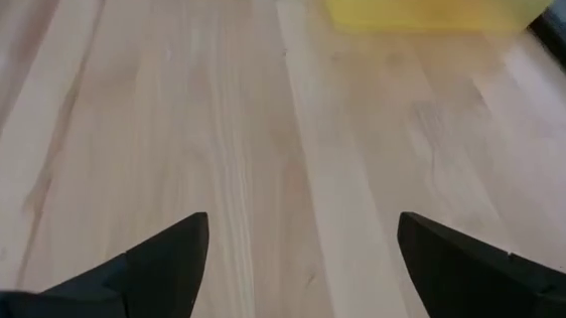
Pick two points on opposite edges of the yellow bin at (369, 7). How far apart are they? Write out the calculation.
Physical size ~ 23.5 cm
Edges: (329, 8), (545, 8)
Size in the image = 545 - 329 = 216 px
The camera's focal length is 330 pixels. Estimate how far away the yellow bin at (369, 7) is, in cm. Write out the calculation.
Distance = focal length * physical size / size in the image = 330 * 23.5 / 216 = 35.9 cm
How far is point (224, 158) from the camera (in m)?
0.25
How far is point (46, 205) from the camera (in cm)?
22.2
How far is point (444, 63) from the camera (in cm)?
33.8
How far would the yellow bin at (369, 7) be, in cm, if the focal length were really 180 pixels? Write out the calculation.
Distance = focal length * physical size / size in the image = 180 * 23.5 / 216 = 19.6 cm
